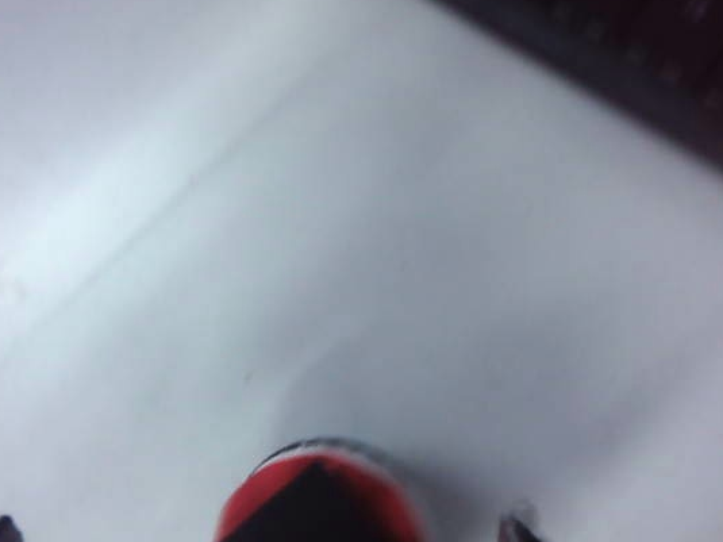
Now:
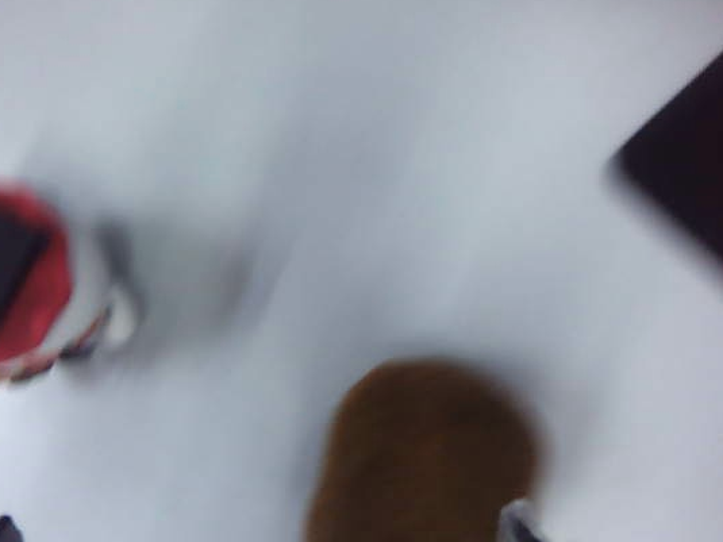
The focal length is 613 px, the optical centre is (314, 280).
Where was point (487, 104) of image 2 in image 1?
out of view
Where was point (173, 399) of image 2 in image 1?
out of view
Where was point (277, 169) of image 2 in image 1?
[613, 479]
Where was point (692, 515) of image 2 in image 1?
out of view
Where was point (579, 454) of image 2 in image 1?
out of view
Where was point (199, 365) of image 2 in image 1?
out of view
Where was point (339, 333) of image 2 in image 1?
out of view
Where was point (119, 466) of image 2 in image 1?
out of view
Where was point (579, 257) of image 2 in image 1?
out of view
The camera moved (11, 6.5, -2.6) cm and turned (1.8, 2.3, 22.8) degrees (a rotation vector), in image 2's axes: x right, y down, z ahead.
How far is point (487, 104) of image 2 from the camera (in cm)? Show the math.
Match in image 1: out of view, so can't triangulate
Depth by eye ≈ 20.3 cm
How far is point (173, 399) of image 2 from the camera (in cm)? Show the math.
Match in image 1: out of view, so can't triangulate
Depth by eye ≈ 20.7 cm
